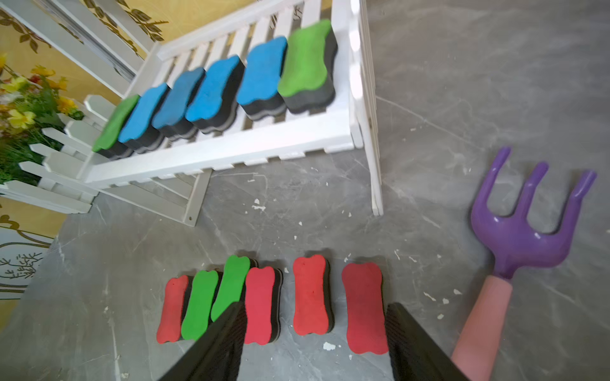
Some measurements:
Prompt: The spot at (294, 229): how much farther than the spot at (313, 148) in metres? A rough figure will do. Answer in JSON.
Response: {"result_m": 0.14}

Prompt: Farther one, the spot at (232, 250) or the spot at (301, 368)? Answer in JSON.
Response: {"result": "spot at (232, 250)"}

Prompt: Range to the spot at (189, 138) in metres? A rough figure will do. Answer in JSON.
Response: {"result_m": 0.21}

